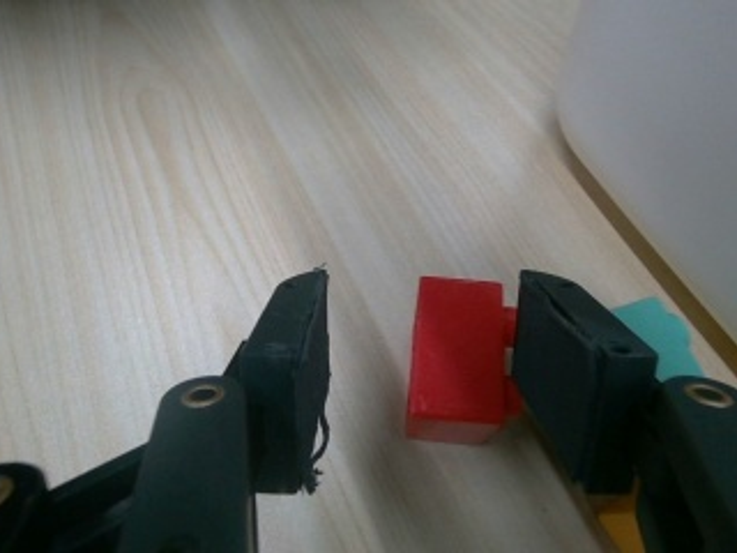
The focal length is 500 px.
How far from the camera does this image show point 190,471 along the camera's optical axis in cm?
5.5

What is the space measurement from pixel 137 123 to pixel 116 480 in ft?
0.49

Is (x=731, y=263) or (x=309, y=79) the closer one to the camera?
(x=731, y=263)

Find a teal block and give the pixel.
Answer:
(657, 335)

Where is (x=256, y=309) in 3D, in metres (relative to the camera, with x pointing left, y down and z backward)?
(0.032, 0.010, -0.145)

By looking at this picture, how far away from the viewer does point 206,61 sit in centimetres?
19.2

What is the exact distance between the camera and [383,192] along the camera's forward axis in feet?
0.53

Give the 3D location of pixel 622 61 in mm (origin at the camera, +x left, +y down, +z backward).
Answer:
(-61, -52, -118)

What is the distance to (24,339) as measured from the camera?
0.14 m

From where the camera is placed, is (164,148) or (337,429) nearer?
(337,429)

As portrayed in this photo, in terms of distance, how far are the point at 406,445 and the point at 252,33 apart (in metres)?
0.17

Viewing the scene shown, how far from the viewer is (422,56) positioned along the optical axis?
18.9 cm

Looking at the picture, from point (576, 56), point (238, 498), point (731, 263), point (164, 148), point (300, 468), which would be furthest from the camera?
point (164, 148)

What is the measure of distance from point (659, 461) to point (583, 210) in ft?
0.34

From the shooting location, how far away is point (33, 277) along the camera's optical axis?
15.2cm

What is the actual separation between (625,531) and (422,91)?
0.15 meters

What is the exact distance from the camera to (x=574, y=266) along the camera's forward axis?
0.483 ft

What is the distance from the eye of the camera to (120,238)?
0.515ft

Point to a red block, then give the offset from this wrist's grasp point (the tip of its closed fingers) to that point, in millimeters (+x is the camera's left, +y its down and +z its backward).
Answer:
[454,365], offset (-5, 11, 16)
